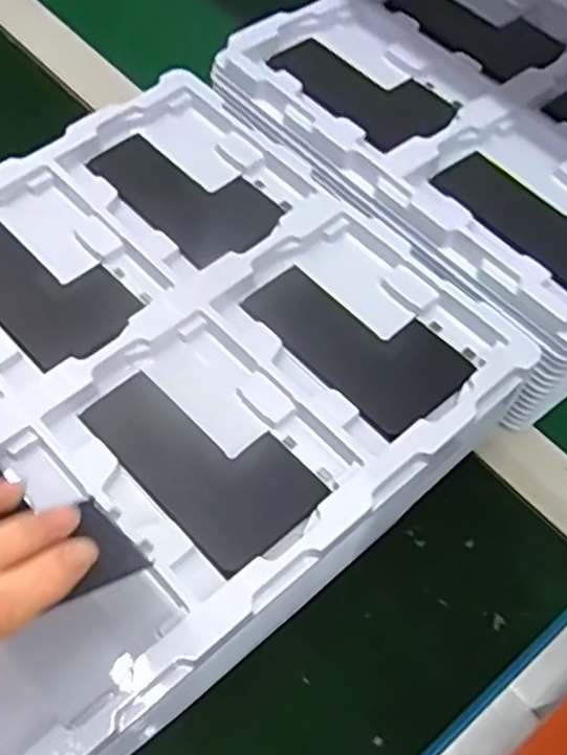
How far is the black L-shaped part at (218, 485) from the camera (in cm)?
33.4
